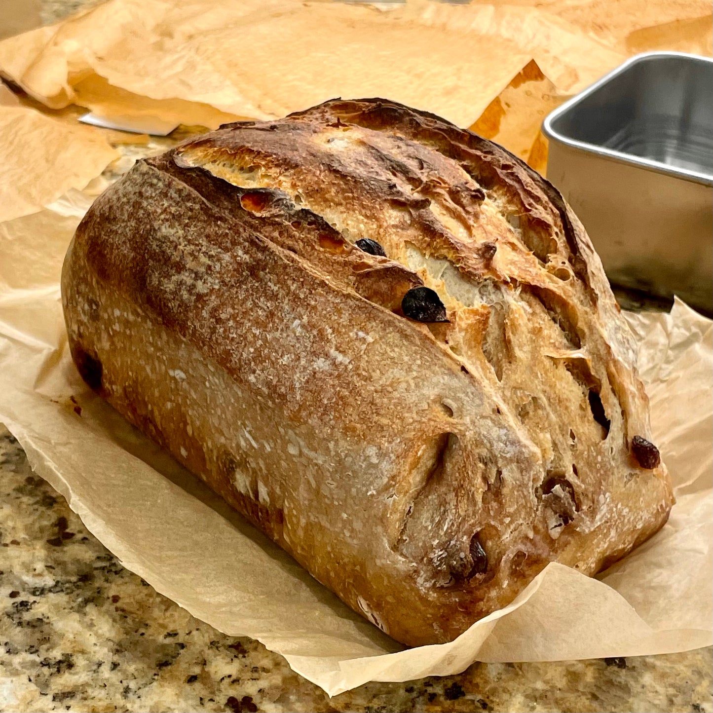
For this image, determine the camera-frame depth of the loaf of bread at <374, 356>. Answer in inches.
16.2 inches.
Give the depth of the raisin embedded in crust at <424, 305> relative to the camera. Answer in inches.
16.4 inches.
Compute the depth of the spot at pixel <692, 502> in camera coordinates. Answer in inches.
18.6 inches.
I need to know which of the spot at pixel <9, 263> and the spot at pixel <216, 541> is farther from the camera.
The spot at pixel <9, 263>.
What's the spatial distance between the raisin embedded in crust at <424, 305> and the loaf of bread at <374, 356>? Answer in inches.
0.9 inches.
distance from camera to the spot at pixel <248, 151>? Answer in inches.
18.6 inches.
